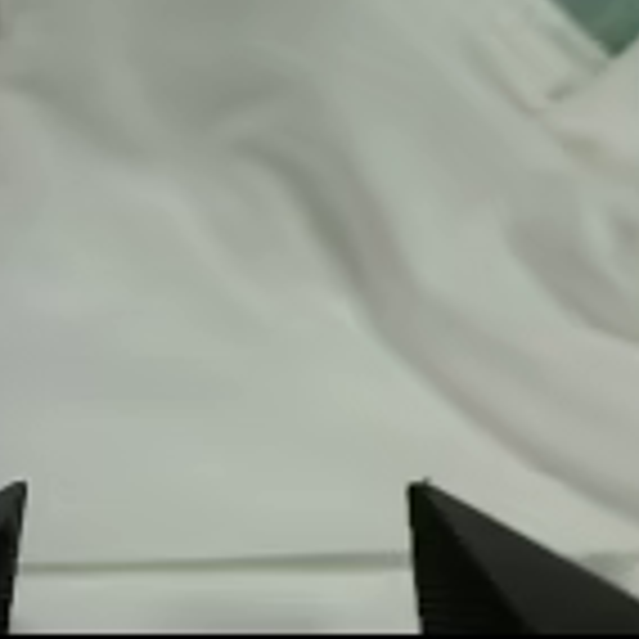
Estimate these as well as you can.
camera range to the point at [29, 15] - 24.9 cm
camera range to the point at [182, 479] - 26.2 cm
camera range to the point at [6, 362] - 25.1 cm
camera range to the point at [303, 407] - 26.8 cm
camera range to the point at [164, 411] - 26.0 cm
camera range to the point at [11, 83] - 24.9 cm
